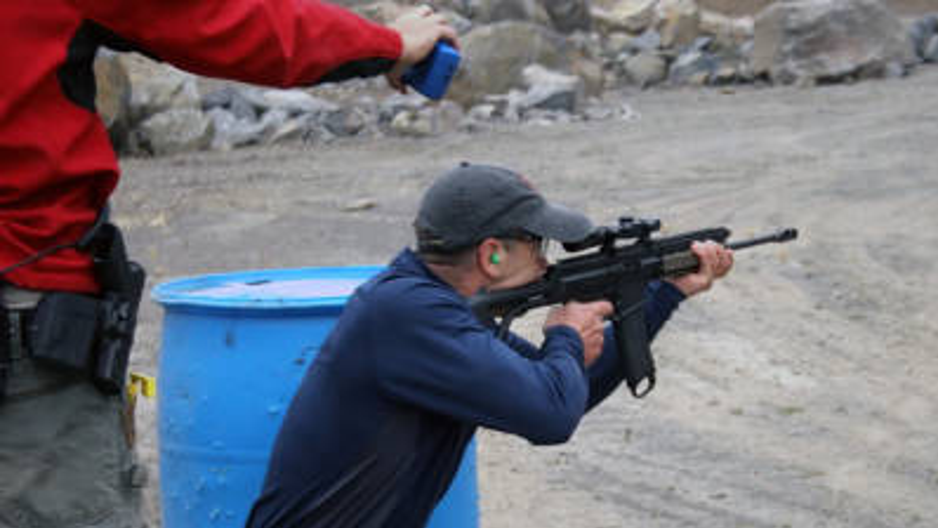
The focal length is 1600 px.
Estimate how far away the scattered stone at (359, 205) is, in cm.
1242.2
